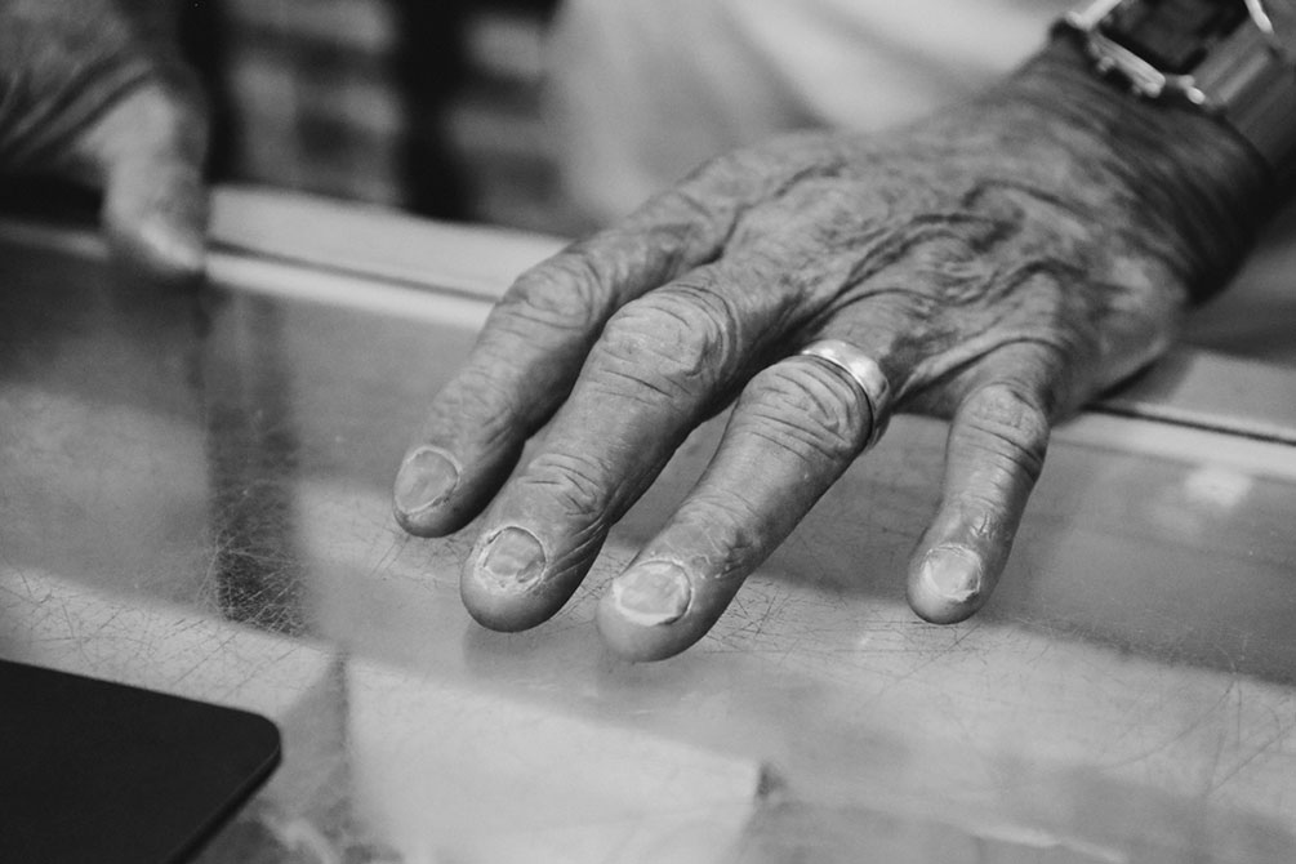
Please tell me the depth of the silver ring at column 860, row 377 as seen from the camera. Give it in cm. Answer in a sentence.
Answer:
Seen from the camera, the silver ring at column 860, row 377 lies at a depth of 35.7 centimetres.
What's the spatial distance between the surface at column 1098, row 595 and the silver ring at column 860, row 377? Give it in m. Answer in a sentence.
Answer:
The distance separating the surface at column 1098, row 595 and the silver ring at column 860, row 377 is roughly 0.062 metres.
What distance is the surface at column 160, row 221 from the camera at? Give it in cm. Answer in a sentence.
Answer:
The surface at column 160, row 221 sits 41.4 centimetres from the camera.
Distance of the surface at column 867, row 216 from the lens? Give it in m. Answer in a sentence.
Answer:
In this image, the depth of the surface at column 867, row 216 is roughly 0.398 metres.
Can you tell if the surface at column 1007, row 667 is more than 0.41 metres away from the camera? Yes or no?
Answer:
No
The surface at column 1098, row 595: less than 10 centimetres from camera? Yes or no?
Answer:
No
